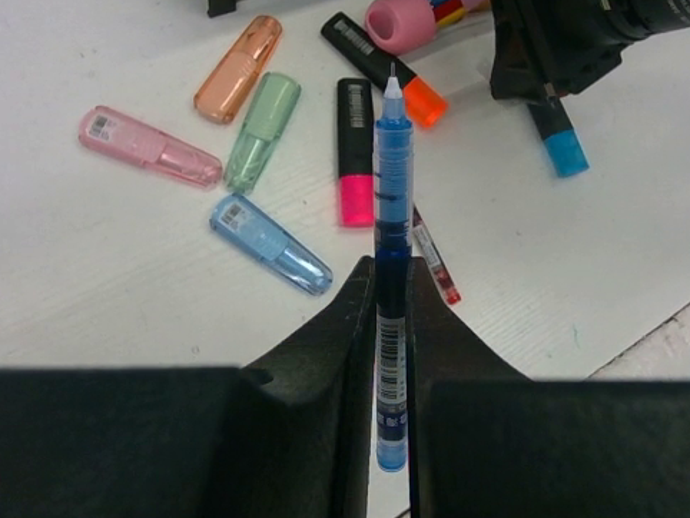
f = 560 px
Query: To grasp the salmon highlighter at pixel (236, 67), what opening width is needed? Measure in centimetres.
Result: approx. 2.5 centimetres
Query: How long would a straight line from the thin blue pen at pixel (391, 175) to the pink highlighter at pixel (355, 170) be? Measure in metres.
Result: approx. 0.240 metres
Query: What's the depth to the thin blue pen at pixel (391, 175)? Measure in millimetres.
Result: approx. 133 millimetres
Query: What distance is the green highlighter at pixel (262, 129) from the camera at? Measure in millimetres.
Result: approx. 361 millimetres
